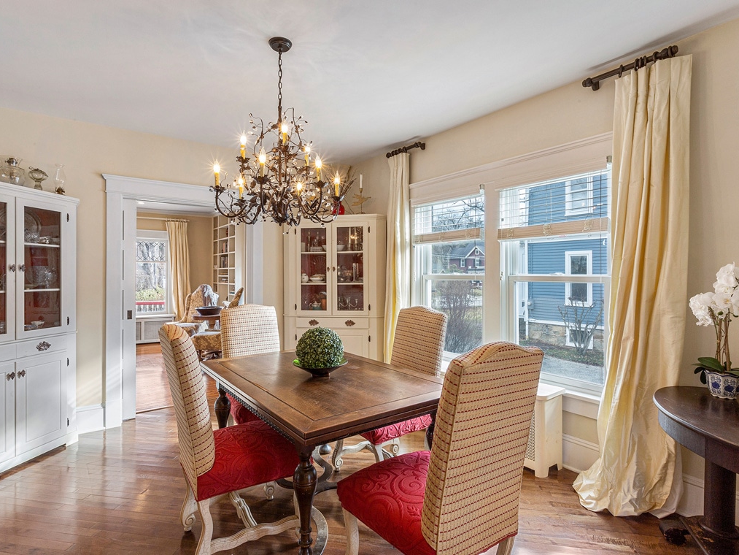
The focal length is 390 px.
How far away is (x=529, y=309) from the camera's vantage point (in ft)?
10.0

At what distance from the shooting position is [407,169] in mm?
3928

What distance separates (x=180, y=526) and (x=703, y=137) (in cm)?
347

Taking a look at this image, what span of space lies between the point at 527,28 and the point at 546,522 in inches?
103

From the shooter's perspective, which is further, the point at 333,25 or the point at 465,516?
the point at 333,25

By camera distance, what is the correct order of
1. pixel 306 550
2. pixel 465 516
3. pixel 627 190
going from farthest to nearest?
pixel 627 190 → pixel 306 550 → pixel 465 516

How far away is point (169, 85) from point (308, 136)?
1.28 metres

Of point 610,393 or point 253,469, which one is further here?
point 610,393

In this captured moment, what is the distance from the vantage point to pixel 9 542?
75.0 inches

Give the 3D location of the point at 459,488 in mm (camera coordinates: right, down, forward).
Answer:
(286, 669, 1261)

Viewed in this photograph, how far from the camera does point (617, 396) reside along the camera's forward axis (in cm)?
230

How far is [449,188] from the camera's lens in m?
3.56

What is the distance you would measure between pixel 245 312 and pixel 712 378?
2711 millimetres

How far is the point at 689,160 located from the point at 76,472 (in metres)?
4.23

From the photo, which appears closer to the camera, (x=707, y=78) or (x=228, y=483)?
(x=228, y=483)

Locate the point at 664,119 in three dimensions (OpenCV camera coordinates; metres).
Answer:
(1.61, -0.86, 2.19)

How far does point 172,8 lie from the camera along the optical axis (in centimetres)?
187

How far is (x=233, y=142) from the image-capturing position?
384 cm

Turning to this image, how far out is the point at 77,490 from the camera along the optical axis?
7.83 feet

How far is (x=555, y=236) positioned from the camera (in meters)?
2.82

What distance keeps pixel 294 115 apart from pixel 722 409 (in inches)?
123

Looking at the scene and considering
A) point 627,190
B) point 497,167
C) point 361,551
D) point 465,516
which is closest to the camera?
point 465,516

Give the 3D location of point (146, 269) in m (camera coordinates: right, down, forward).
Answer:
(-4.21, -0.15, 7.34)
